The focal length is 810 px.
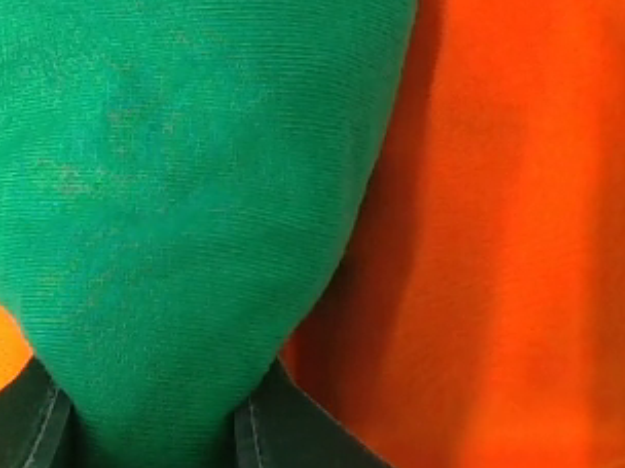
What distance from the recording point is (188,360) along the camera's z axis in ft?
0.321

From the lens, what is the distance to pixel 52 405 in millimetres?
95

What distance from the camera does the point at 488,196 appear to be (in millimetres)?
139

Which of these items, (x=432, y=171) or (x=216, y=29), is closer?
(x=216, y=29)

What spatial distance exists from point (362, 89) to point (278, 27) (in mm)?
16

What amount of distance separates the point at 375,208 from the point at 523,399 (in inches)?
1.72

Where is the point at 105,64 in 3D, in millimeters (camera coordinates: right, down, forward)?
(-24, -20, 91)

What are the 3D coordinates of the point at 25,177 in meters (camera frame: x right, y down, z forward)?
(-0.034, -0.007, 0.092)

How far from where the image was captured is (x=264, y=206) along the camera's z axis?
0.323 ft

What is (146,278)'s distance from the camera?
9.5cm

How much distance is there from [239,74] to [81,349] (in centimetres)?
3.8

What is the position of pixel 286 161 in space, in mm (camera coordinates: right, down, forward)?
(-3, -9, 99)

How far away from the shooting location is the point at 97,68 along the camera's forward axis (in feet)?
0.299

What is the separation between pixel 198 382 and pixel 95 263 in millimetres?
21

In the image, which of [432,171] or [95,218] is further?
[432,171]

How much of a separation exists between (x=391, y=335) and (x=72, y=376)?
0.216 feet

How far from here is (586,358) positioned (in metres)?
0.148

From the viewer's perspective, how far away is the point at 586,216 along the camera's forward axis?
5.52 inches

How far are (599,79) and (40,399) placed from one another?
0.326 ft

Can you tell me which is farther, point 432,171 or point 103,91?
point 432,171

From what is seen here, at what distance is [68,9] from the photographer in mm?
90
